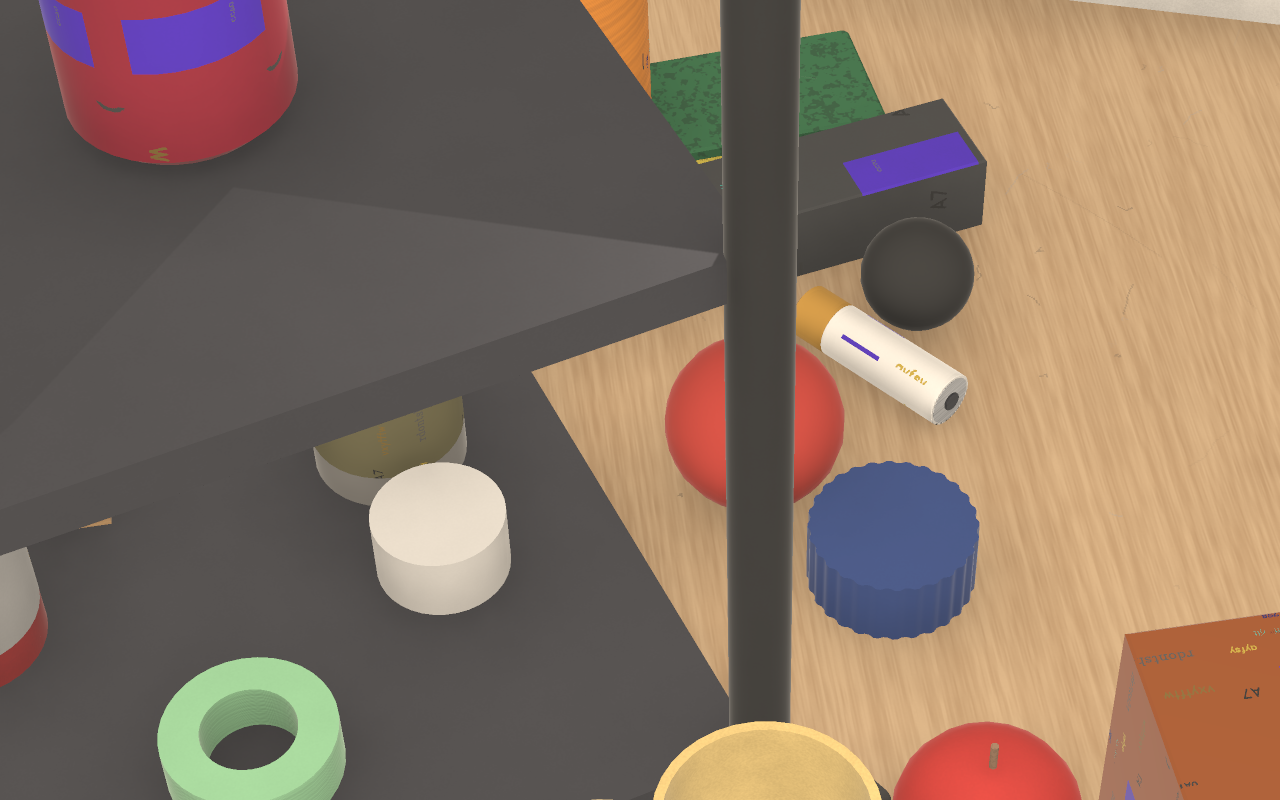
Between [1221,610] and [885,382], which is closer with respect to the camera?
[1221,610]

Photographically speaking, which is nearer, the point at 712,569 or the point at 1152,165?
the point at 712,569

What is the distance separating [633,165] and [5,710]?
31.1 cm

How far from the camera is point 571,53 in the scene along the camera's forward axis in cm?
77.4

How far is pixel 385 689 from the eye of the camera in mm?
898

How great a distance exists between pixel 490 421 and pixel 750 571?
208mm

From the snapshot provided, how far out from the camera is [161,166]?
74.6 cm

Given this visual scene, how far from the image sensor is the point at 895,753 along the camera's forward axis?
0.89m

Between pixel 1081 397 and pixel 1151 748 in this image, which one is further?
pixel 1081 397

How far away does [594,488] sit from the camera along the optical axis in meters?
0.96

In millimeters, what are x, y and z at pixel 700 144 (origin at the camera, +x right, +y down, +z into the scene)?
(24, -100, 1060)

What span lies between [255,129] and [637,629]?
25.1cm

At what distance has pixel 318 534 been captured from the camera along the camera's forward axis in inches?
37.24

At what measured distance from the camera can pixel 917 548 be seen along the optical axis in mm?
919

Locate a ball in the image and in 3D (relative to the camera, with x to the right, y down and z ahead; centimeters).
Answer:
(917, 274), at (10.3, -4.6, 99.7)

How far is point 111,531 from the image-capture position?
95.0 centimetres

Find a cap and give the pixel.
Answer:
(440, 538)

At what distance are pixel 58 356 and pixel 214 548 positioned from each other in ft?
0.84

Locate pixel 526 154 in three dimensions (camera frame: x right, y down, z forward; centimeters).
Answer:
(-3.1, -6.8, 74.5)
